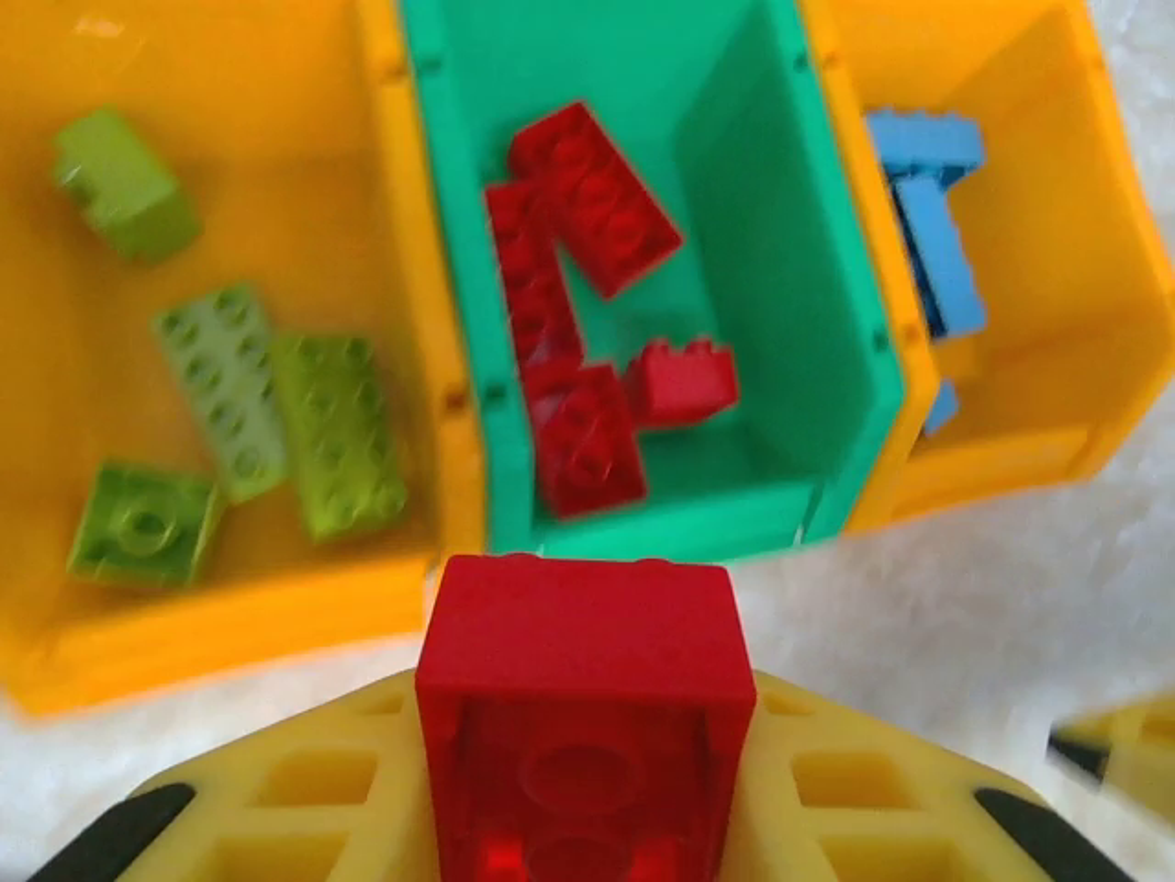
If the arm must grab whichever item is horizontally nearer the left edge of the image, which does it take, the small light-blue brick at [911, 142] or the lime green brick at [344, 467]?
The lime green brick.

Quick one: tapping the lime green brick at [344, 467] to move it nearer the small light-blue brick at [911, 142]. right or left side, as seen in the image?
Left.

Using top-left origin pixel coordinates, which of the lime green brick at [344, 467] or the small light-blue brick at [911, 142] has the minimum vertical coordinate?
The small light-blue brick.

